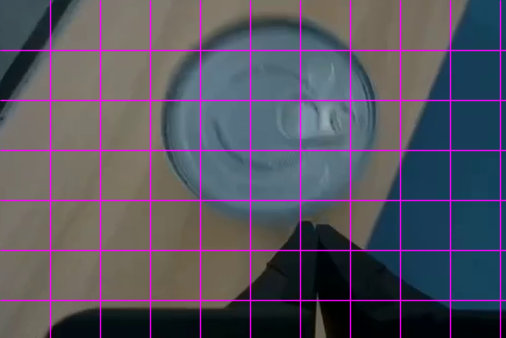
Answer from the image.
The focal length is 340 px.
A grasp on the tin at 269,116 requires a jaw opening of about 8.5 cm.
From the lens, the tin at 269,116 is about 13.4 cm away.
